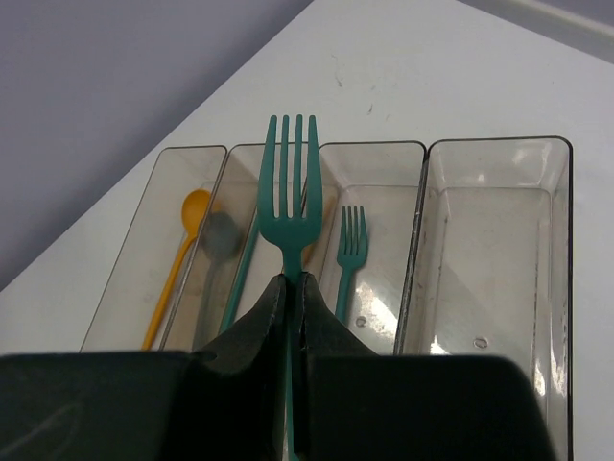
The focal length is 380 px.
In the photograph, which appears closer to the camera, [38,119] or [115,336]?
[115,336]

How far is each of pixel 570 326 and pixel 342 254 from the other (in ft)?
0.502

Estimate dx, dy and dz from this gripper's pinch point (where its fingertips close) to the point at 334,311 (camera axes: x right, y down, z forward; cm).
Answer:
(2.4, 3.9, 13.4)

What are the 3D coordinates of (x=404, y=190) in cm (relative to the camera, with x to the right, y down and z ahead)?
(7.5, -3.4, 29.9)

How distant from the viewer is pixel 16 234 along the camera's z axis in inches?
17.65

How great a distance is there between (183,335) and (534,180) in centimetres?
26.7

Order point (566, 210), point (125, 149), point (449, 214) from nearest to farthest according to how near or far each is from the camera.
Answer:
point (566, 210) → point (449, 214) → point (125, 149)

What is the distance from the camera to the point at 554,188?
0.249 m

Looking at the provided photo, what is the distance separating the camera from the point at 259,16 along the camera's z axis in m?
0.440

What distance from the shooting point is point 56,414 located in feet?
0.101

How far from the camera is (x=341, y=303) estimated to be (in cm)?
28.0

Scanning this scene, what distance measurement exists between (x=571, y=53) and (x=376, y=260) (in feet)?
0.759

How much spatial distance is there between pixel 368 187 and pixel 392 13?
0.695ft

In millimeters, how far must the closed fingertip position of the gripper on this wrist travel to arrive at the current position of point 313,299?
36

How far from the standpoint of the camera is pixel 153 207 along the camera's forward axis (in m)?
0.333

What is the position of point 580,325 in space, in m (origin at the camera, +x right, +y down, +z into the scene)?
(0.163, 0.055, 0.225)

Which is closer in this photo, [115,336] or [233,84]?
[115,336]

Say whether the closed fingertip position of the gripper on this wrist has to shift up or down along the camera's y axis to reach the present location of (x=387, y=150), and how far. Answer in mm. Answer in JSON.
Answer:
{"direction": "up", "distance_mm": 77}

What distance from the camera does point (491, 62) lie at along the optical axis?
1.069 ft

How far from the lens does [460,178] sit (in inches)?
10.75

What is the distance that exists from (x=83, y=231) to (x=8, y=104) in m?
0.147

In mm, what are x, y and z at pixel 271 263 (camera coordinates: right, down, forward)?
(-31, 26, 321)

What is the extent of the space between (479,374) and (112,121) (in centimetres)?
47.8

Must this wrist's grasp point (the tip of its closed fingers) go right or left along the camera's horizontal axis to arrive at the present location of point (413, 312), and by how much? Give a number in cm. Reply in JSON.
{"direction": "right", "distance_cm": 7.6}

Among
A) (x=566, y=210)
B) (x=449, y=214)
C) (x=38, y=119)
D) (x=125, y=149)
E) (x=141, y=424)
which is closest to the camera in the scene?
(x=141, y=424)

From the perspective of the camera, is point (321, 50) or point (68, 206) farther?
point (68, 206)

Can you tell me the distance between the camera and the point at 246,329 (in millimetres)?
91
